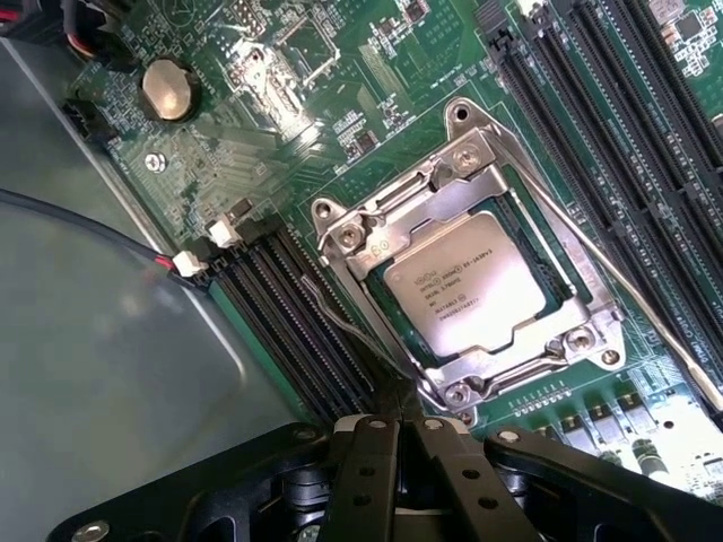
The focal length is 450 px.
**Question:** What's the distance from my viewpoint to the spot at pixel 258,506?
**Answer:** Around 9.2 cm.

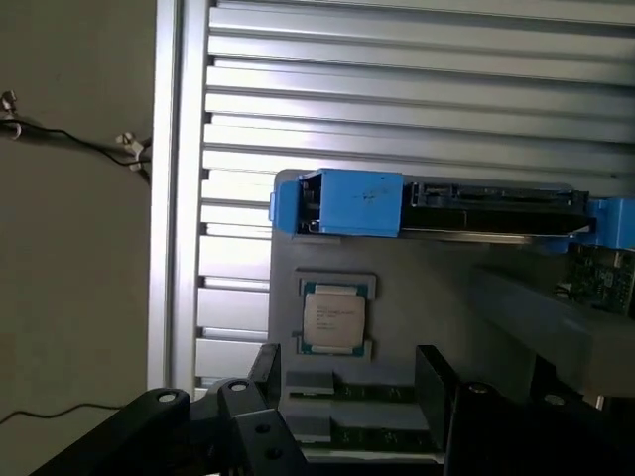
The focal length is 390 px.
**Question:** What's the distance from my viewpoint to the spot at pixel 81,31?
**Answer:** Around 102.2 cm.

